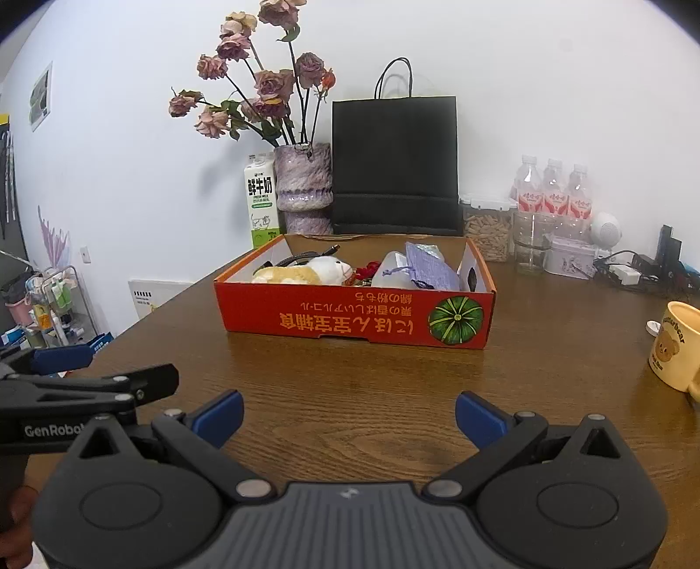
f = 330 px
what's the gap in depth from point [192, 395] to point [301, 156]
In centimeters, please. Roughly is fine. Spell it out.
Thirty-one centimetres.
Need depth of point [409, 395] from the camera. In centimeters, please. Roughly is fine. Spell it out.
Twenty-nine centimetres.
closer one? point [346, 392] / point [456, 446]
Point [456, 446].
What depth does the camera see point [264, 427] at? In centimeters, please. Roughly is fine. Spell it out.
Twenty-six centimetres.
